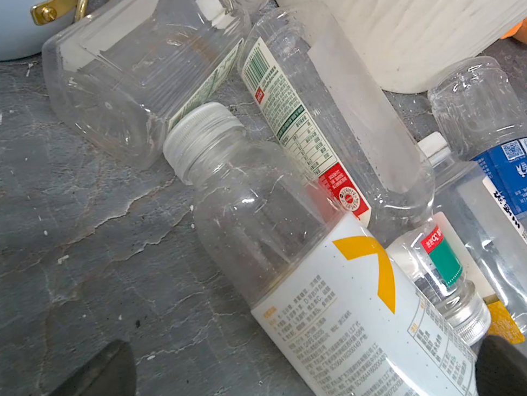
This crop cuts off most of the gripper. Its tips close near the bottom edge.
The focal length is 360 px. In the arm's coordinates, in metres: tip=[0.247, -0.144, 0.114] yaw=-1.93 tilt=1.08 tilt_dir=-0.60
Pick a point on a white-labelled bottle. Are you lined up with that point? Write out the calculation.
White-labelled bottle: at (382, 359)
Where the gripper would land if lowered vertically: (219, 384)
Error right in the picture: about 0.050 m
Error up in the picture: about 0.006 m
Picture right, in the arm's axes = (cos(yaw), sin(yaw)) = (cos(-1.93), sin(-1.93)) = (-0.352, -0.936)
Picture up, in the arm's axes = (-sin(yaw), cos(yaw)) = (0.936, -0.352)
Move = error right * picture right + error up * picture up = 0.050 * (-0.352, -0.936) + 0.006 * (0.936, -0.352) = (-0.012, -0.049) m
Goal = tip + move = (0.247, -0.144) + (-0.012, -0.049) = (0.235, -0.193) m
Distance to move = sqrt((-0.012)^2 + (-0.049)^2) = 0.050 m
Lined up (within 0.02 m)? 0.050 >= 0.02, so no
